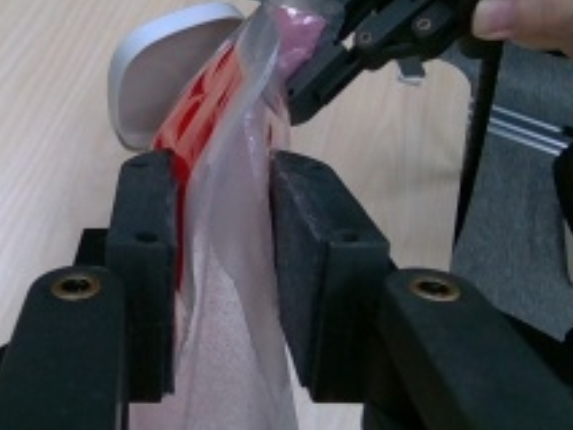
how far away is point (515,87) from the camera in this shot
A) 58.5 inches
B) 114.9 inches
A
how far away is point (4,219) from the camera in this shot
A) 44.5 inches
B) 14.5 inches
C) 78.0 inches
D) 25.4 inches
B
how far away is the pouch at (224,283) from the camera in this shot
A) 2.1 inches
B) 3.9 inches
B
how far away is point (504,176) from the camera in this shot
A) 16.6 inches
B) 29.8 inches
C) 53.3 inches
C
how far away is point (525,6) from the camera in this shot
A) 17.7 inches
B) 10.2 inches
B
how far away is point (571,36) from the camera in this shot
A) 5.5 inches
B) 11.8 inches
B
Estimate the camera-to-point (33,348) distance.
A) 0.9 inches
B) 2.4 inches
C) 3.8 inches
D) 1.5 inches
B
